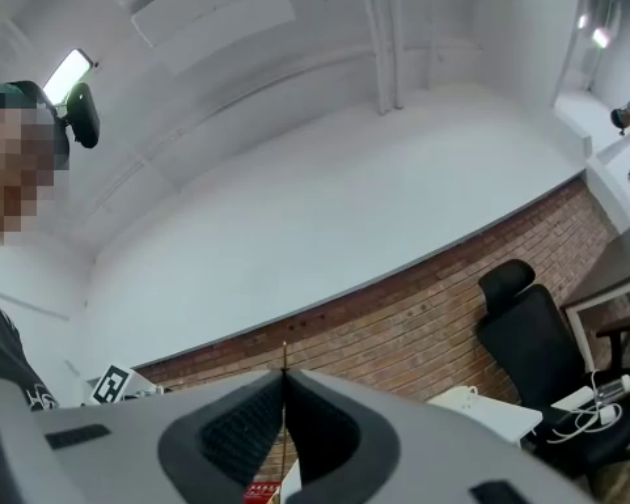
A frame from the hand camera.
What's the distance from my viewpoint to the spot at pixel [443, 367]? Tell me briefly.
Roughly 87 centimeters.
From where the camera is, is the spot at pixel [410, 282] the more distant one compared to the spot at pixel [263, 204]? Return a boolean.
False
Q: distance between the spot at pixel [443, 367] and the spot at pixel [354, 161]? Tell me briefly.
~146 centimeters
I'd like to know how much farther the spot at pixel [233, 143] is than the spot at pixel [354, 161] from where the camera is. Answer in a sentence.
That's about 35 centimeters.
